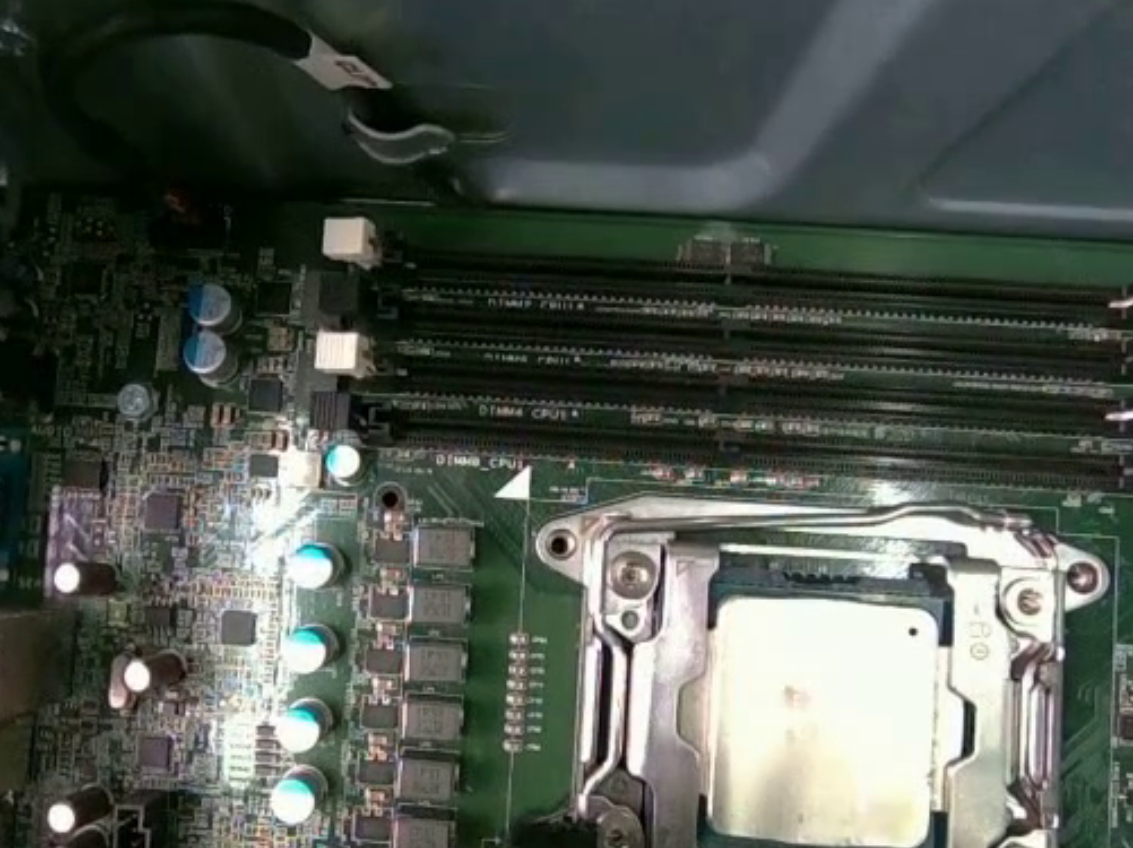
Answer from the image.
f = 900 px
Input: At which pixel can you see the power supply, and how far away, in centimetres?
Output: not visible
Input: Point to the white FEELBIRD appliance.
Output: can't see any white FEELBIRD appliance
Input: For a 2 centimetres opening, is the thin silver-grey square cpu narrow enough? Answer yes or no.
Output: no
